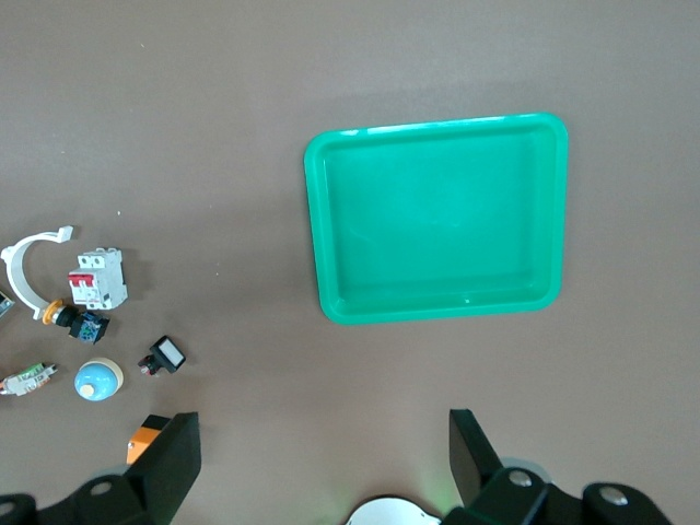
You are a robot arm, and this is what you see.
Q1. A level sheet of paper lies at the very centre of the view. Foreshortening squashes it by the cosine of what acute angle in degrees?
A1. 16 deg.

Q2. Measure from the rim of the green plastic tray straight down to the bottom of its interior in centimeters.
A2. 2.4 cm.

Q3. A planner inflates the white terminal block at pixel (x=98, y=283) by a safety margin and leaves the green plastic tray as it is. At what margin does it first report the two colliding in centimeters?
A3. 27.2 cm.

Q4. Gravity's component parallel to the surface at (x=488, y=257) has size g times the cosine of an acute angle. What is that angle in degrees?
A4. 90 deg.

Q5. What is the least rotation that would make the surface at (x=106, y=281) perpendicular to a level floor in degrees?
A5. 5 deg.

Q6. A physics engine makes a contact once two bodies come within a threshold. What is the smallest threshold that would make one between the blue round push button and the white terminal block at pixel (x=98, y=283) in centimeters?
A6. 11.2 cm.

